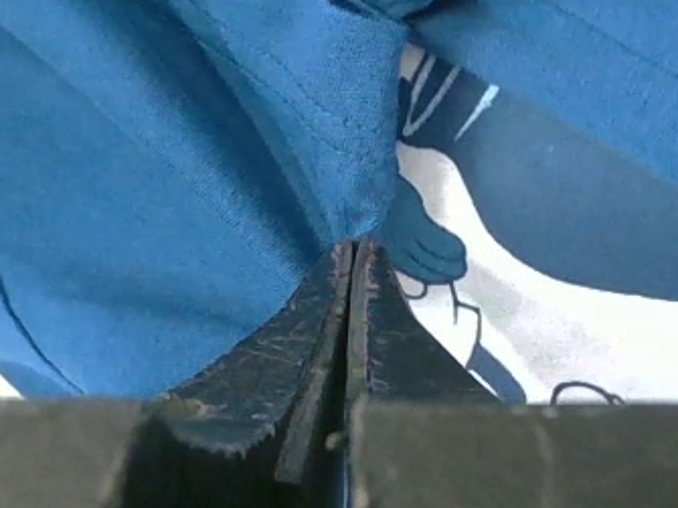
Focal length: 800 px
1. how far past pixel (446, 55) is pixel (73, 322), depth-wise
Use m.
0.069
2. Compare pixel (330, 69) with pixel (322, 276): which one is closer to the camera?
pixel (322, 276)
3. how far apart pixel (330, 69) and pixel (446, 55)
Use m.
0.022
4. Give me the depth of pixel (470, 177). Use m.
0.155
5. How much depth separates pixel (203, 120) from pixel (65, 144), in m?
0.035
